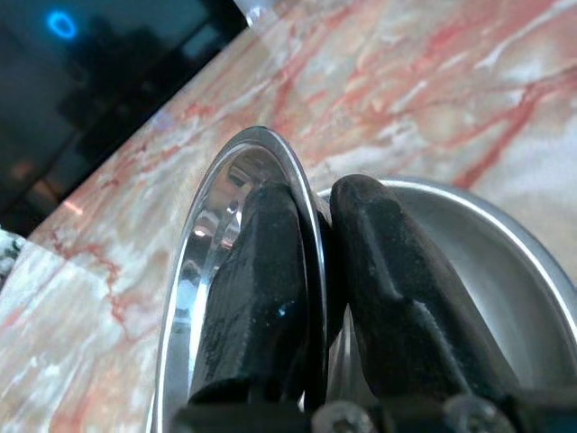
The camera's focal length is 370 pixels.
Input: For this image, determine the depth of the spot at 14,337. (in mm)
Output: about 489 mm
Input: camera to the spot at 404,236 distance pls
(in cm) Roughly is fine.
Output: about 7 cm
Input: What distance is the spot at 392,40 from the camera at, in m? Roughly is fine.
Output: about 0.36 m
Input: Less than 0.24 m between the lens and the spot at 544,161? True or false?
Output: true
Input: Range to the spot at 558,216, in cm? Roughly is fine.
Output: about 16 cm
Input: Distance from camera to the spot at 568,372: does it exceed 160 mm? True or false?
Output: false
